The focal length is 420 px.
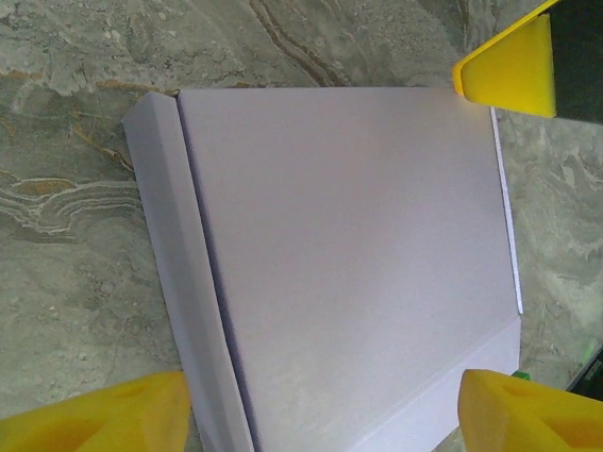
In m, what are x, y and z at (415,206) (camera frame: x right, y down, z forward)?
(0.051, -0.009, 0.187)

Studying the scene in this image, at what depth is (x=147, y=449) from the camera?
0.239 feet

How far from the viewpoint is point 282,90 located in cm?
15.0

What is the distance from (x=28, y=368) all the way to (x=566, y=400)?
5.92 inches

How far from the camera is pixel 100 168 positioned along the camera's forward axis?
151 mm

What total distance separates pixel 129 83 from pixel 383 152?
0.103 metres

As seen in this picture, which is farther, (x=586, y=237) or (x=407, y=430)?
(x=586, y=237)

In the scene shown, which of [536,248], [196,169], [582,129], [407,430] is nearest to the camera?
[196,169]

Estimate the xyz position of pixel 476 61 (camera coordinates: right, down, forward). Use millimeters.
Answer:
(69, -65, 163)

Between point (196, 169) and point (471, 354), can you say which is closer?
point (196, 169)

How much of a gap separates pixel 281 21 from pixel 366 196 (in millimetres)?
98

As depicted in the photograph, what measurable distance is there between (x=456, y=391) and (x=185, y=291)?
5.67 inches

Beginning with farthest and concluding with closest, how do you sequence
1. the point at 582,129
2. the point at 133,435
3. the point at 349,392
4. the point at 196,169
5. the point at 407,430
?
1. the point at 582,129
2. the point at 407,430
3. the point at 349,392
4. the point at 196,169
5. the point at 133,435

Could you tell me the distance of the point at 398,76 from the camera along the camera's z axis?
0.253m

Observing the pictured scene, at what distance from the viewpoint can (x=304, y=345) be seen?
14.9cm

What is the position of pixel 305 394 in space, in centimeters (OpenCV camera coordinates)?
(0.2, 6.0, 14.8)

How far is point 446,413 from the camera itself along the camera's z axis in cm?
19.7

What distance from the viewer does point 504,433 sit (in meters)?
0.069

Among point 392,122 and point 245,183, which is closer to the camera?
point 245,183

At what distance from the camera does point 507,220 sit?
0.235m

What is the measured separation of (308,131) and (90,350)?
0.110m

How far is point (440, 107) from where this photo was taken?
8.03 inches

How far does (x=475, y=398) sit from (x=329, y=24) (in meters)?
0.197
